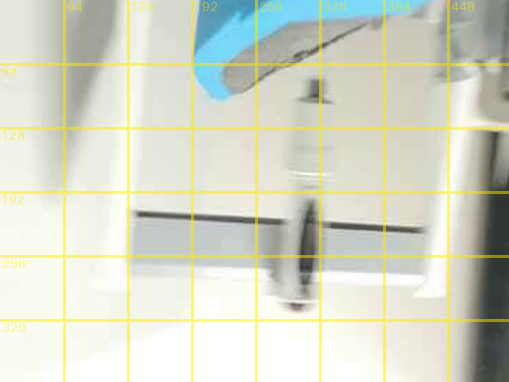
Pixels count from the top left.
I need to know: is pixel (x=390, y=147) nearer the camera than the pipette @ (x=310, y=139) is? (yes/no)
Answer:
no
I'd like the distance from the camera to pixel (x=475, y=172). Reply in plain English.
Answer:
The distance from the camera to pixel (x=475, y=172) is 138cm.
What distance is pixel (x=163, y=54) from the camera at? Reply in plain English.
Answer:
The depth of pixel (x=163, y=54) is 65cm.
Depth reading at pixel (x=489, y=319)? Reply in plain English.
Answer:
From the viewpoint of this photo, pixel (x=489, y=319) is 139cm away.
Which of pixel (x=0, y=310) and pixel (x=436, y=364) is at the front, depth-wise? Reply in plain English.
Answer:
Of pixel (x=0, y=310) and pixel (x=436, y=364), the shallower in depth is pixel (x=0, y=310).
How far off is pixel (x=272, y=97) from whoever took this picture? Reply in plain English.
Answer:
The z-distance from the camera to pixel (x=272, y=97) is 131cm.
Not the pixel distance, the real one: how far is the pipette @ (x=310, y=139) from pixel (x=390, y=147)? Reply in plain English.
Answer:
The actual distance between the pipette @ (x=310, y=139) and pixel (x=390, y=147) is close to 90cm.
